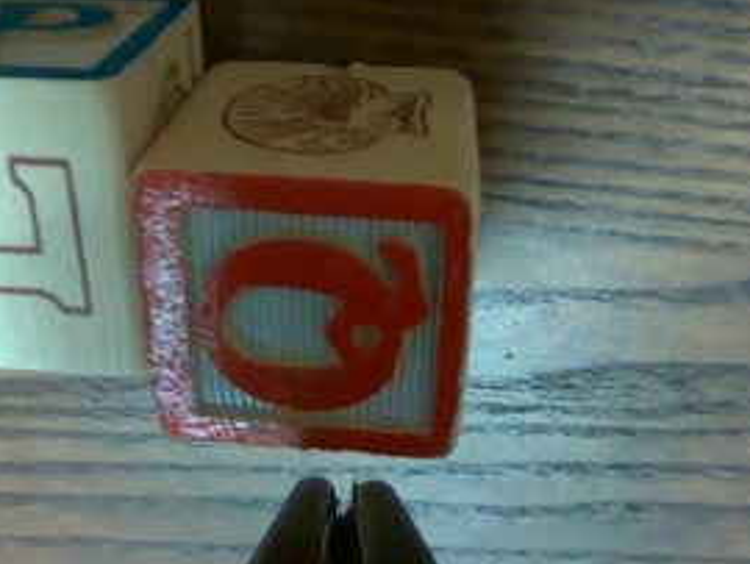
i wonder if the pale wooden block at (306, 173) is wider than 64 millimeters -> no
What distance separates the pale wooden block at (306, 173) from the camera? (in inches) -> The pale wooden block at (306, 173) sits about 3.0 inches away.
